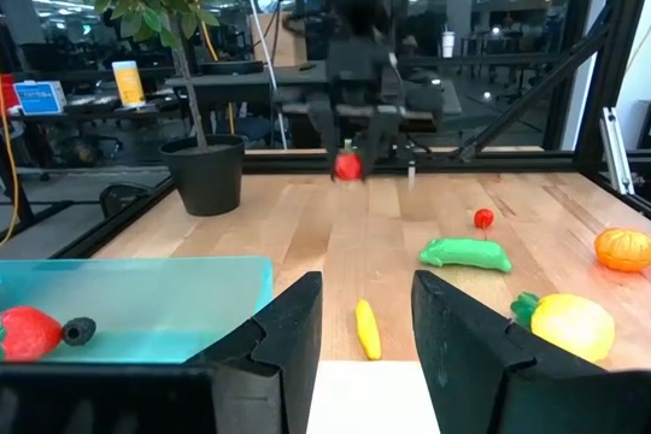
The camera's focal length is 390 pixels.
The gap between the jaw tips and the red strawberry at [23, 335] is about 31.2 cm.
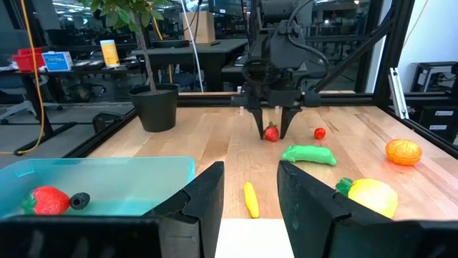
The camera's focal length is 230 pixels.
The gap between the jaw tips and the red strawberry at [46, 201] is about 31.3 cm.
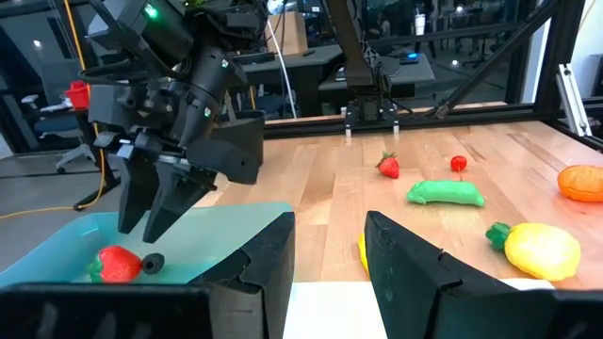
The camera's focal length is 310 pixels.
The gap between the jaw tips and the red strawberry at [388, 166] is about 40.7 cm.
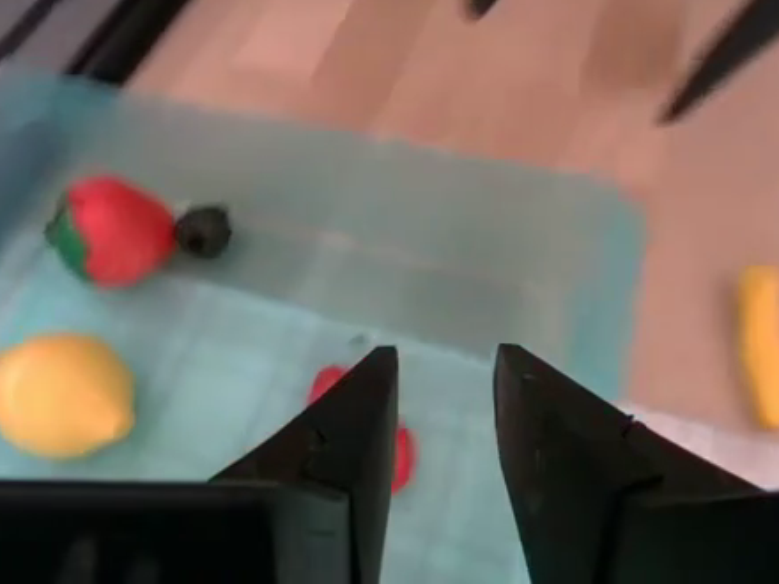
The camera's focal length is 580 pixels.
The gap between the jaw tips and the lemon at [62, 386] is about 14.9 cm.
